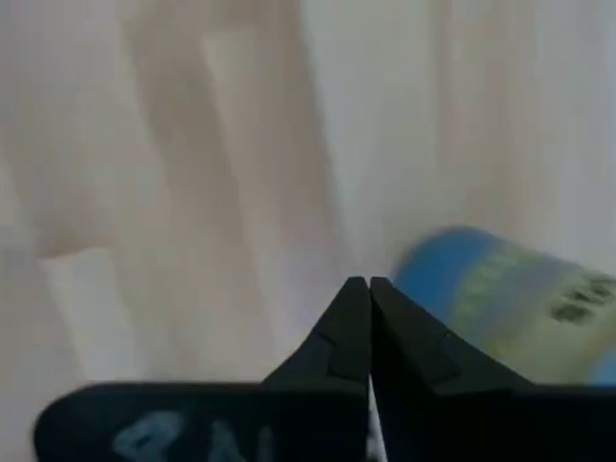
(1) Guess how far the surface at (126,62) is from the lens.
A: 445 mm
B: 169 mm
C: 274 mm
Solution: C
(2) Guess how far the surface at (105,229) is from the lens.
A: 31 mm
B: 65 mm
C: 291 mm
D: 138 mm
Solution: C
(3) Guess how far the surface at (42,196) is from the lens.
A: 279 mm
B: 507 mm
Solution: A
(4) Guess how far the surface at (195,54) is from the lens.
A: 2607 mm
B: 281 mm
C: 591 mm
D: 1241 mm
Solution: B
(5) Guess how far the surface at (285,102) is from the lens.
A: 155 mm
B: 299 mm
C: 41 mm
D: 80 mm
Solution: B
